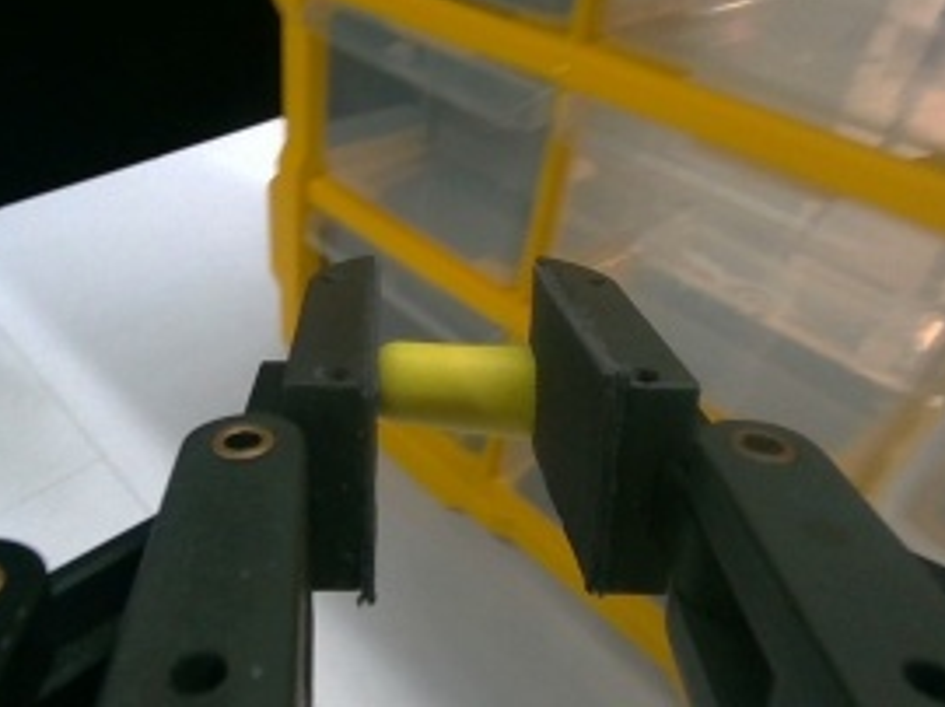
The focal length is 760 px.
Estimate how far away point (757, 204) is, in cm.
19.7
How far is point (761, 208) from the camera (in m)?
0.20
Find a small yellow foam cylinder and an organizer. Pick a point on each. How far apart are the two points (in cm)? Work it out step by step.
Small yellow foam cylinder: pixel (456, 386), depth ≈ 9.1 cm
Organizer: pixel (747, 85), depth ≈ 19.4 cm
Difference in the image plane ≈ 10.6 cm
Depth difference = 19.4 - 9.1 = 10.3 cm
Distance = sqrt(difference in the image plane^2 + depth difference^2) = sqrt(10.6^2 + 10.3^2) = 14.8 cm
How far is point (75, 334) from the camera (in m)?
0.42
